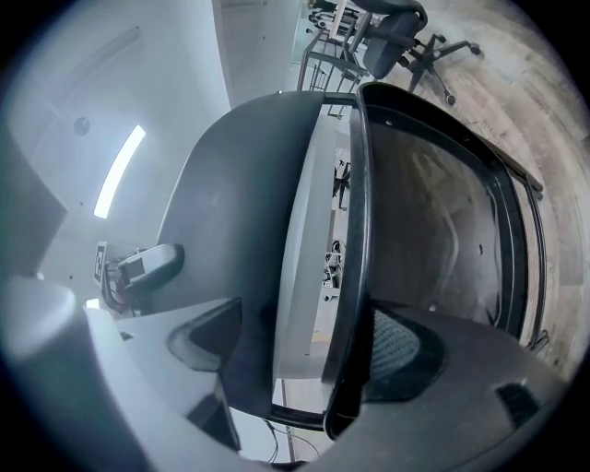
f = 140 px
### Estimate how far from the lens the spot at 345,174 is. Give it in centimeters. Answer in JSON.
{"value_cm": 174.0}

